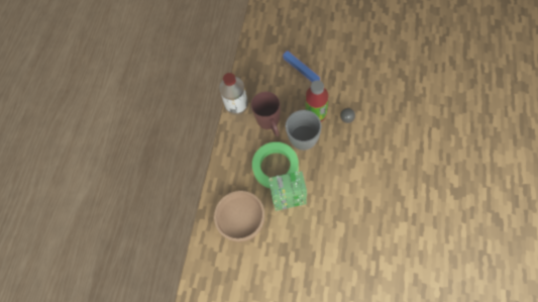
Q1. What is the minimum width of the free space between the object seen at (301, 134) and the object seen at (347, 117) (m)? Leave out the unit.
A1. 0.067

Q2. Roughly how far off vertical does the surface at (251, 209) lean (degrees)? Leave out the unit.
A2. 89

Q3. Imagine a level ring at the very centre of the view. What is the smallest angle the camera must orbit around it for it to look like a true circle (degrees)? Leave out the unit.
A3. 22

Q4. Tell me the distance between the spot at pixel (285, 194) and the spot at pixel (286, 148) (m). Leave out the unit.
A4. 0.174

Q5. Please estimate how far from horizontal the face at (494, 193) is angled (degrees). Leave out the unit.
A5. 0

